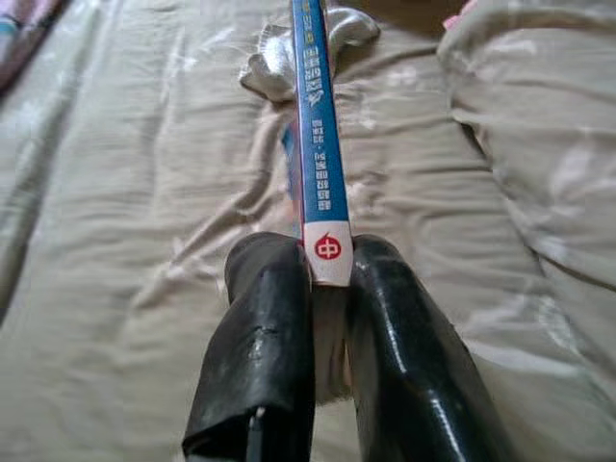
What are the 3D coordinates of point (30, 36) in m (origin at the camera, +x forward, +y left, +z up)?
(0.669, 0.476, 0.333)

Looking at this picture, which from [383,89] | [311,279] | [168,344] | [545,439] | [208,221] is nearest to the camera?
[311,279]

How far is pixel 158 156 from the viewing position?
50.5 centimetres

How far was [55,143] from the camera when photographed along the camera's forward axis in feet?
1.77

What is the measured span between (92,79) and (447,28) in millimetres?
537

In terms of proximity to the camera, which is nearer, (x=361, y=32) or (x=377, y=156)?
(x=377, y=156)

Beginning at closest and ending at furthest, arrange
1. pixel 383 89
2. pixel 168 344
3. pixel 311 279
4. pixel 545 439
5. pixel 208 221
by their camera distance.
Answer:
pixel 311 279 < pixel 545 439 < pixel 168 344 < pixel 208 221 < pixel 383 89

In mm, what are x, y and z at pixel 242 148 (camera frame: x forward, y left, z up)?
(493, 80, 100)

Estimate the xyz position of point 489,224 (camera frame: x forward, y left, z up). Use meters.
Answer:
(0.377, -0.182, 0.003)

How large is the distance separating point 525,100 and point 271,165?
0.28m

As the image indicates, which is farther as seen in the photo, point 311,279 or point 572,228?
point 572,228

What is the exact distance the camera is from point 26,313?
393mm

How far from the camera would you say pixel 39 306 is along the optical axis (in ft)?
1.30

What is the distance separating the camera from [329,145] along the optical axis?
0.11m

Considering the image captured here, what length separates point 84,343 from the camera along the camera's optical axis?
0.37 meters

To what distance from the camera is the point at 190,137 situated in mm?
516

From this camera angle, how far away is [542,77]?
1.156 feet

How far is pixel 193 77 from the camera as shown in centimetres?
58.5

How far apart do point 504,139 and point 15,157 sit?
612 mm

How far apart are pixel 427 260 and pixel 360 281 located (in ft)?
1.02

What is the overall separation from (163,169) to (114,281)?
0.16 m

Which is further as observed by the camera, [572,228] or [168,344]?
[168,344]

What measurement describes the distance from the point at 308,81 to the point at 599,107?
1.001 ft
